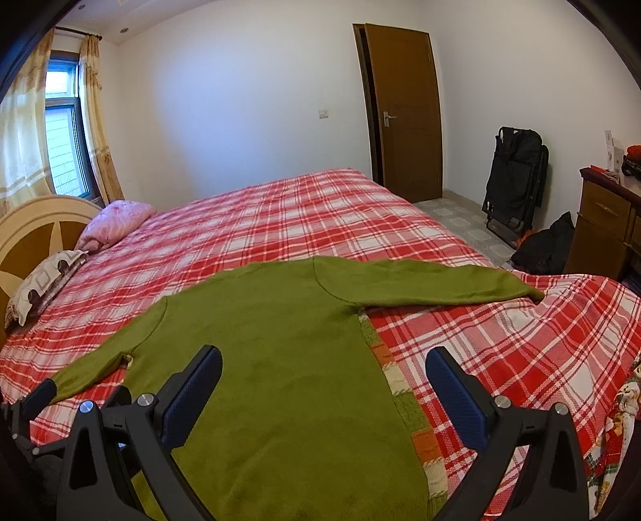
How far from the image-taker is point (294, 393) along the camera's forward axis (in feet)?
0.879

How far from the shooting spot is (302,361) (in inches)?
12.09

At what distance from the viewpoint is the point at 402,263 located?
44.5cm

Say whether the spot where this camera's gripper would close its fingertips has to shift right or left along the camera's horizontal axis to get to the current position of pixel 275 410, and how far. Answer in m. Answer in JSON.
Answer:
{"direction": "left", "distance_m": 0.056}

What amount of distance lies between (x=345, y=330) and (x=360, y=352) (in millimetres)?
44

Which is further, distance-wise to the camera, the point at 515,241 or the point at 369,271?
the point at 515,241

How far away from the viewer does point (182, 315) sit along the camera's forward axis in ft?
1.344

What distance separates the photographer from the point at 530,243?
1.166 meters

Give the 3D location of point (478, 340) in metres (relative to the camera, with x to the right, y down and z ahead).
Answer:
(0.213, 0.088, 0.282)

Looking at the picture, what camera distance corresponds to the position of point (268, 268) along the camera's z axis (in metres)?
0.507

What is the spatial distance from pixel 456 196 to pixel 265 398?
9.367 feet

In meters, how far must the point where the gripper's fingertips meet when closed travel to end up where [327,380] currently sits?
0.175

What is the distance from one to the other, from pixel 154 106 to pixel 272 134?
1.280 meters

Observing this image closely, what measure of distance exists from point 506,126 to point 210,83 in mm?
2657

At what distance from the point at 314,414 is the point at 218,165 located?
2396 millimetres

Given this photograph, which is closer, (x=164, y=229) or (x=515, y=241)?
(x=164, y=229)

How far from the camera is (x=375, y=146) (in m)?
2.198

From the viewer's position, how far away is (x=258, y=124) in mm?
1934

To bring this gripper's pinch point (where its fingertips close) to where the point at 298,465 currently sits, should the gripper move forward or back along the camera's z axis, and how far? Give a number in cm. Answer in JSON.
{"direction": "forward", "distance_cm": 6.6}

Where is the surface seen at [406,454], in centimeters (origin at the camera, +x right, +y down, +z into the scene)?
(8.5, 18.0, 19.0)

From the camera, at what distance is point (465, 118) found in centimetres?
179.7

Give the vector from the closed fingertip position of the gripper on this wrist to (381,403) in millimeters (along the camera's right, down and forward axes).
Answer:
(64, 106, 113)

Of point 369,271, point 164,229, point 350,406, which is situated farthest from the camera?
point 164,229

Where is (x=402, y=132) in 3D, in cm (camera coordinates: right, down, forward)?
(79.7, -144.8, 207.9)

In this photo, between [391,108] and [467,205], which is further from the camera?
[467,205]

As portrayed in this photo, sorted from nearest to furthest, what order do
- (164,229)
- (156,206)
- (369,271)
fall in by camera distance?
(369,271) → (164,229) → (156,206)

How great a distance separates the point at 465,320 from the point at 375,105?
2374mm
